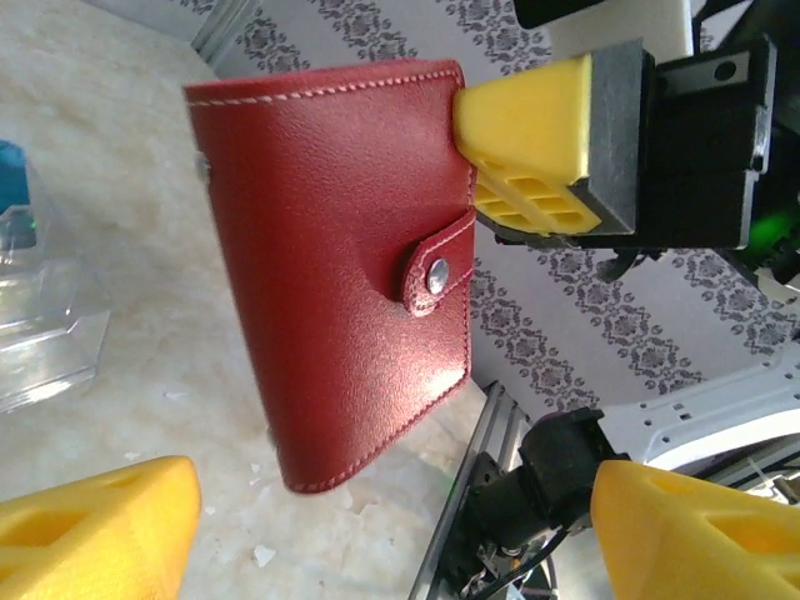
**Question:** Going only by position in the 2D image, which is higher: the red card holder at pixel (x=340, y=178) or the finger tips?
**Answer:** The red card holder at pixel (x=340, y=178)

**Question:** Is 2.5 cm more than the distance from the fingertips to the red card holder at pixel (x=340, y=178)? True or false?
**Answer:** False

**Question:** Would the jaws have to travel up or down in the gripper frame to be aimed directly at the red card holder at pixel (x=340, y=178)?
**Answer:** Up

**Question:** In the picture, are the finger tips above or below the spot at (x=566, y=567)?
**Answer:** Above

